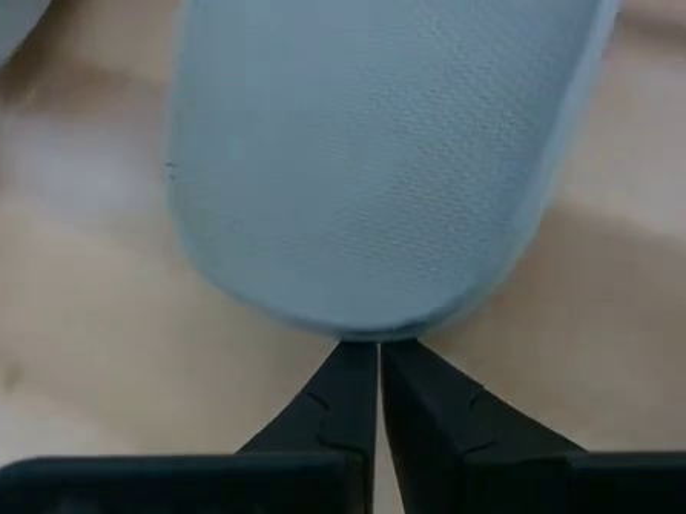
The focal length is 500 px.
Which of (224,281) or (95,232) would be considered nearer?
(224,281)

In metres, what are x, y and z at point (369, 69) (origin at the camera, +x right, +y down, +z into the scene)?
(0.005, -0.038, 0.102)

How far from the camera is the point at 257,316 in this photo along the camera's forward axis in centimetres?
12.4

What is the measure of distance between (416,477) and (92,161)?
0.378 feet

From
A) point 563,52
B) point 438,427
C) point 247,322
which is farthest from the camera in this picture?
point 247,322

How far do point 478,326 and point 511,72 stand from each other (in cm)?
5.2

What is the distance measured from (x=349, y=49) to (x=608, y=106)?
0.054m

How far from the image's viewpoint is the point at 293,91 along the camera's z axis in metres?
0.106

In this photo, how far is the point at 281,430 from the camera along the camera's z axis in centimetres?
6.4

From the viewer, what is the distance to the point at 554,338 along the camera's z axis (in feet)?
0.348

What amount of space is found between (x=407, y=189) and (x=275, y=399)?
6.1 centimetres

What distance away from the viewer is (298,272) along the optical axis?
0.105m

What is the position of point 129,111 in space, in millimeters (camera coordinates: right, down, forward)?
(-56, -38, 132)

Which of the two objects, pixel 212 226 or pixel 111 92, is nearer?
pixel 212 226

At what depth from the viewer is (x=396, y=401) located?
8.5 centimetres

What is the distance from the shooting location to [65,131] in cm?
13.8

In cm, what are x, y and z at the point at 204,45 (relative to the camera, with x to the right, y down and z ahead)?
(-3.1, -4.7, 11.2)

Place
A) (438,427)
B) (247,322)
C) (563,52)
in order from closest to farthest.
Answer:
1. (438,427)
2. (563,52)
3. (247,322)

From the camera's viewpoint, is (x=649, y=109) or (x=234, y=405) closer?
(x=649, y=109)

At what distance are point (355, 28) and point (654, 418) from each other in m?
0.100

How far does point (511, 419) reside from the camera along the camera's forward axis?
0.066 metres

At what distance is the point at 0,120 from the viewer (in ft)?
0.472

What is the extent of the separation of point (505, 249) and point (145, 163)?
93 mm
